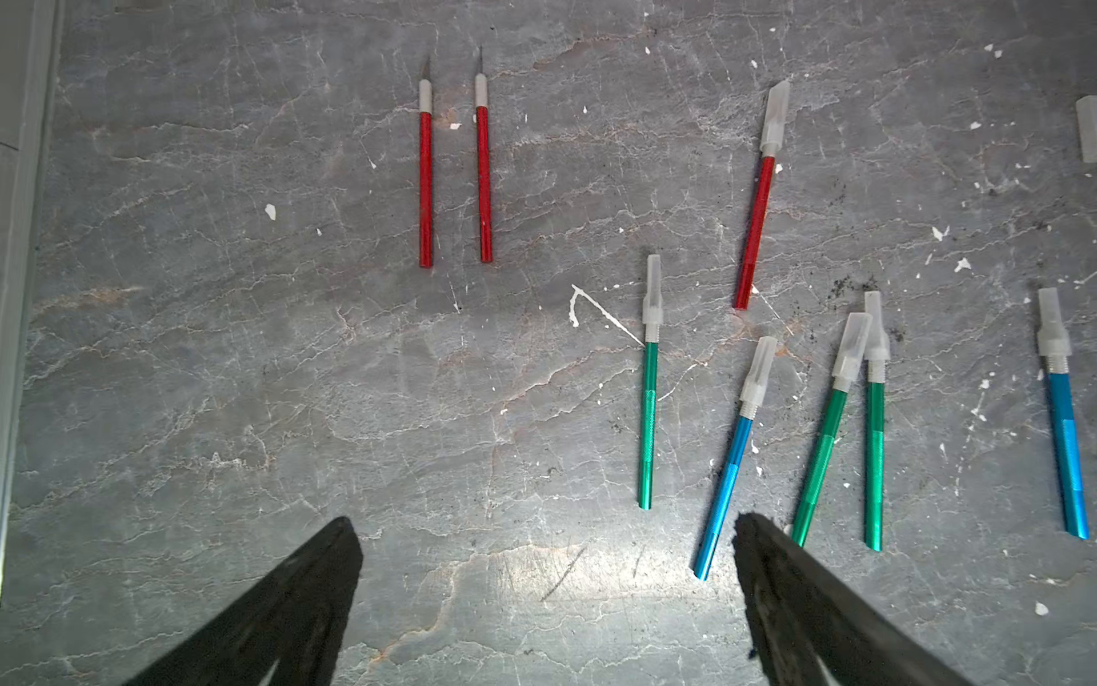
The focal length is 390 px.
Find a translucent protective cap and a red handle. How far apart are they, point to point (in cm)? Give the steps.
Translucent protective cap: pixel (859, 322), depth ~ 23.8 cm
Red handle: pixel (767, 160), depth ~ 24.5 cm
Gap in the image plane ~ 11.0 cm
Depth gap = 24.5 - 23.8 = 0.7 cm
Distance = sqrt(gap in the image plane**2 + depth gap**2) = sqrt(11.0**2 + 0.7**2) = 11.0 cm
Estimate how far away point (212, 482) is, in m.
0.235
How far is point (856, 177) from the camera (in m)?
0.254
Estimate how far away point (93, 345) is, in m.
0.240
